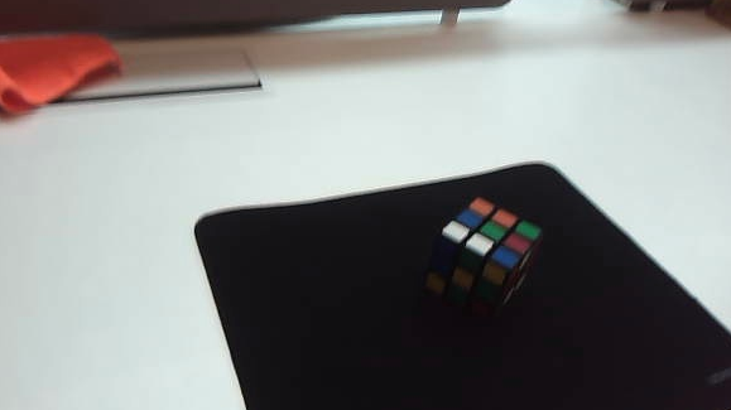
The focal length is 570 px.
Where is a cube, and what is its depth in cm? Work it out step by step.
Location: (485, 251)
Edges: (457, 304), (505, 209)
Size in the image = sqrt((505 - 457)^2 + (304 - 209)^2) = 106 px
Real size: about 7.9 cm
Distance = focal length * real size / size in the image = 570 * 7.9 / 106 = 42.5 cm
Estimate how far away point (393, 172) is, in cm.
55.8
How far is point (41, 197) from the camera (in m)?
0.48
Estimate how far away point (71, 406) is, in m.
0.34
